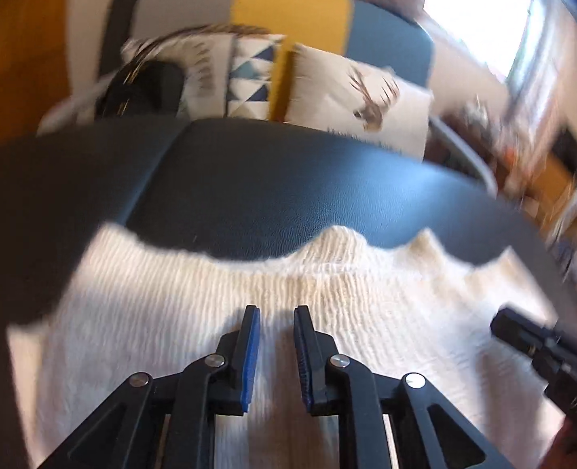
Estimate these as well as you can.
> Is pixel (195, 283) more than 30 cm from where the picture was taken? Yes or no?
no
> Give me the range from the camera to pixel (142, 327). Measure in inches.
Estimated at 4.1 in.
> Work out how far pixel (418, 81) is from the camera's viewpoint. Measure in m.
About 0.719 m.
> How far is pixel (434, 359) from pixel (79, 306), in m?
I get 0.214 m.
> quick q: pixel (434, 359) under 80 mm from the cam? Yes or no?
no
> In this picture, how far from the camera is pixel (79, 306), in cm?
10.0 cm.
